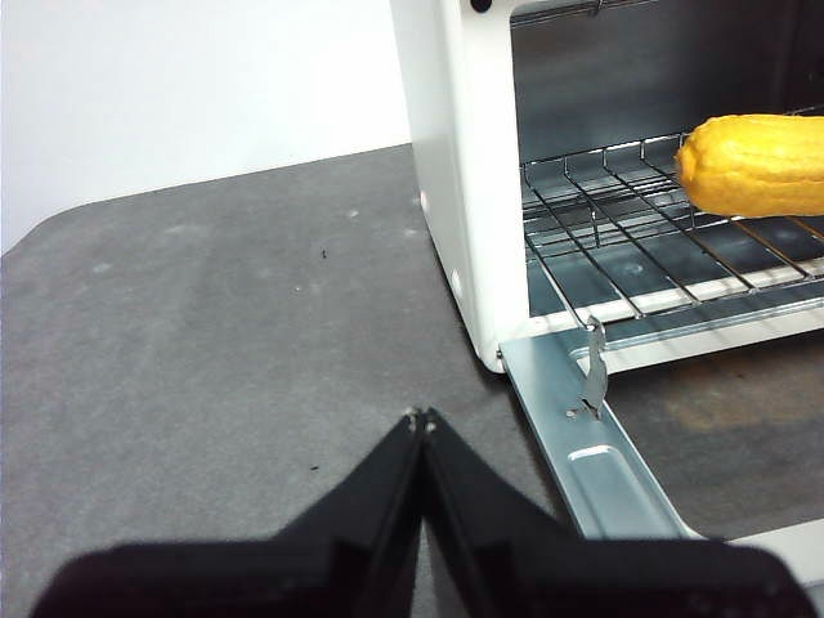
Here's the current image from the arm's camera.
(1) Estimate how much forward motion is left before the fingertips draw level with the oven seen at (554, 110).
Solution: I'd say 35.9 centimeters.
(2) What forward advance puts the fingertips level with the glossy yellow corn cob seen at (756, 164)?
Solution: About 15.0 centimeters along the axis.
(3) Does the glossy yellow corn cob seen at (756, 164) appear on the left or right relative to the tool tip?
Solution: Right, I think.
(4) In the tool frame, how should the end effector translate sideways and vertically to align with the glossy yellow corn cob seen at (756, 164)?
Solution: Move the gripper 14.1 centimeters right and 4.2 centimeters up.
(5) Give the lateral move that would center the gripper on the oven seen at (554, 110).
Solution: Just about 9.8 centimeters right.
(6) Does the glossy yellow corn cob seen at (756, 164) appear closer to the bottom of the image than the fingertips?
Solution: No.
